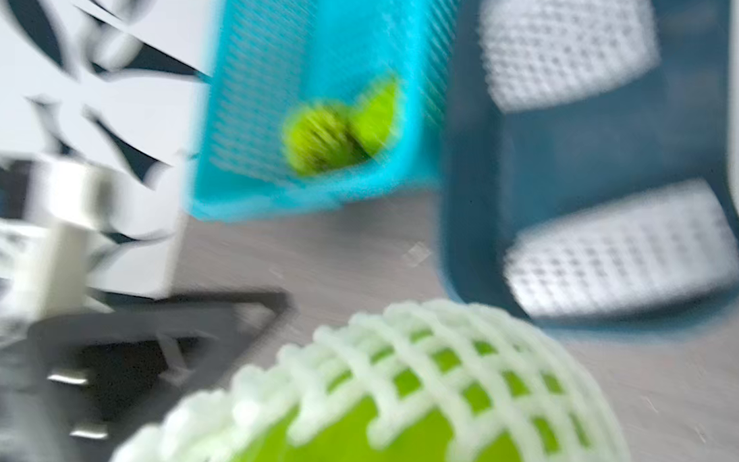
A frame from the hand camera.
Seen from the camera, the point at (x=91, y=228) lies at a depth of 0.239 m.
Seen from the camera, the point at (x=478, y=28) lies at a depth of 0.289 m.
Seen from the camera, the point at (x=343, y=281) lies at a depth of 0.438 m.
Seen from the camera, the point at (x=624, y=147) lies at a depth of 0.266 m.
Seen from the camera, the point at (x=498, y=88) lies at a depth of 0.297 m.
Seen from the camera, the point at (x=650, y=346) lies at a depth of 0.239 m.
